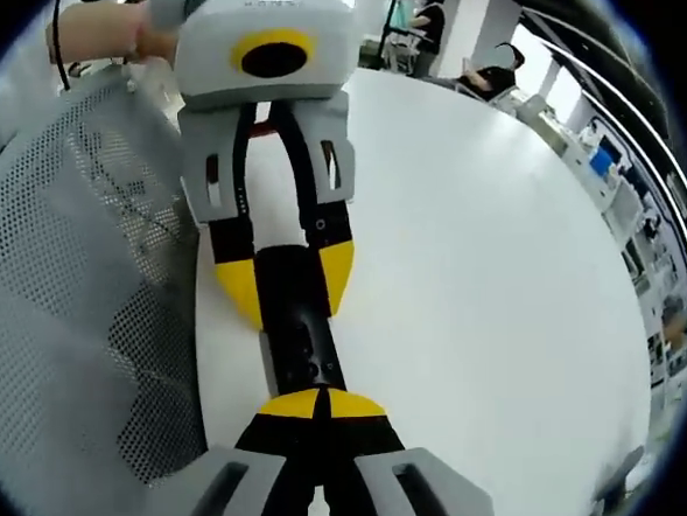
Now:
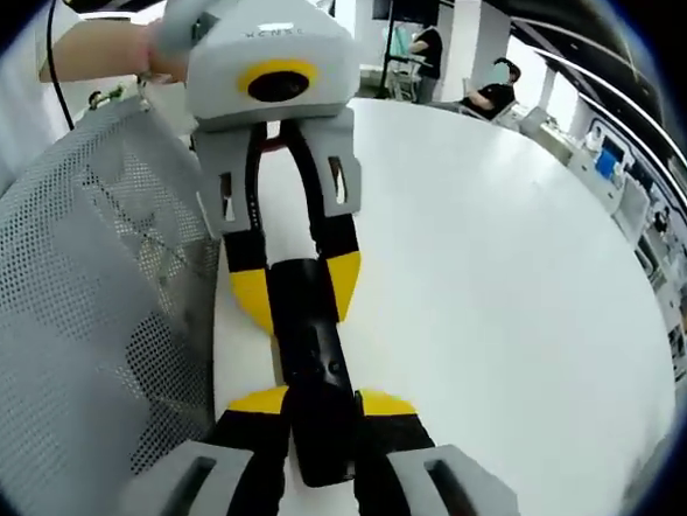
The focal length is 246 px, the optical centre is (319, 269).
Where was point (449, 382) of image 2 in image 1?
[434, 377]
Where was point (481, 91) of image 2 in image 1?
[480, 72]
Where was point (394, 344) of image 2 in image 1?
[383, 338]
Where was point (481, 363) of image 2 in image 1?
[465, 360]
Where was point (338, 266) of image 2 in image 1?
[330, 257]
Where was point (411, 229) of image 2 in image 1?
[404, 215]
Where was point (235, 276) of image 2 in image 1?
[220, 266]
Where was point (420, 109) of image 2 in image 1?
[417, 83]
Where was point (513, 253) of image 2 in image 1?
[504, 248]
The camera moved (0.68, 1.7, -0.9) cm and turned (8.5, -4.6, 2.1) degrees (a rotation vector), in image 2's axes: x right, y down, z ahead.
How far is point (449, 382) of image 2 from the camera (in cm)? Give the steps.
Same point in image 1: (434, 377)
Lens distortion: too large to triangulate
Depth ≈ 13.6 cm
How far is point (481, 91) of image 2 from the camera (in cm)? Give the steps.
Same point in image 1: (480, 72)
Lens distortion: too large to triangulate
Depth ≈ 121.3 cm
